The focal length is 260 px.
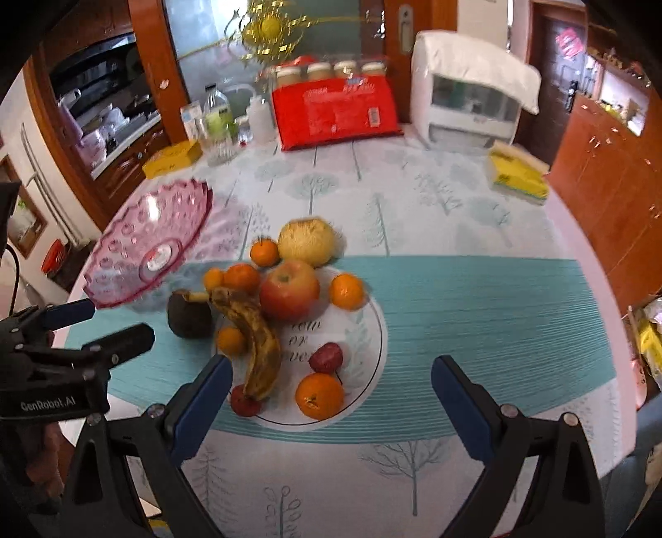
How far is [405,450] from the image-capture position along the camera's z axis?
0.659ft

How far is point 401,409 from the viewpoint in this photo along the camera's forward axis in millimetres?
226

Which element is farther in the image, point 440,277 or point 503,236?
point 503,236

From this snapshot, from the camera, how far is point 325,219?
0.382 m

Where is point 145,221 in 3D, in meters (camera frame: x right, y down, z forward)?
(-0.368, -0.125, 0.386)

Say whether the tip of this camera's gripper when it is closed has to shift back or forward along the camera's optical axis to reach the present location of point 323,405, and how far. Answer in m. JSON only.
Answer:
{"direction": "forward", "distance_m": 0.075}

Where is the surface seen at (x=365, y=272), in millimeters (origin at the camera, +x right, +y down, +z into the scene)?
(42, -16, 321)

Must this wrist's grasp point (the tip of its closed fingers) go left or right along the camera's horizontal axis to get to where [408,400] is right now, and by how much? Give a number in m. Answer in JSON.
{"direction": "right", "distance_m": 0.077}

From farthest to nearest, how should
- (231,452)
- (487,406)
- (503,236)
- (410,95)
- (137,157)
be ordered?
(137,157) > (410,95) > (503,236) > (231,452) > (487,406)

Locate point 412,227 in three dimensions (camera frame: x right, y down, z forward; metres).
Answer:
(0.121, -0.087, 0.362)

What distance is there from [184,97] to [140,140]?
1.071 metres

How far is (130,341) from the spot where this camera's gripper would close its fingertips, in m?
0.117

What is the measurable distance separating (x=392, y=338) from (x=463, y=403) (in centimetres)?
19.1

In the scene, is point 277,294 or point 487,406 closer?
point 487,406

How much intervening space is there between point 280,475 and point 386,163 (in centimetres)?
54.1

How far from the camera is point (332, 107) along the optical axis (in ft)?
1.499

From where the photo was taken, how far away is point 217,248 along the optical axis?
1.203 ft

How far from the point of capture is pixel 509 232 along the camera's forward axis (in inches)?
13.64

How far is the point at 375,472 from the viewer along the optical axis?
0.191 metres

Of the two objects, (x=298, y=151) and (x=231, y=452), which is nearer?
(x=231, y=452)

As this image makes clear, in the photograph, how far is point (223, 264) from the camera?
1.140 ft

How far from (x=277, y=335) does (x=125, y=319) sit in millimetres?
270

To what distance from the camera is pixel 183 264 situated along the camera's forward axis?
355 millimetres

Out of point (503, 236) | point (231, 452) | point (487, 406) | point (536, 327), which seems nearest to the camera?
point (487, 406)

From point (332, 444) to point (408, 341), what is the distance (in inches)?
5.41

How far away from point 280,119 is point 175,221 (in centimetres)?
31.3

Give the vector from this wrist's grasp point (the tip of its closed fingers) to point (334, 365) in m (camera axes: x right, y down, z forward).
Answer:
(0.002, 0.040, 0.106)
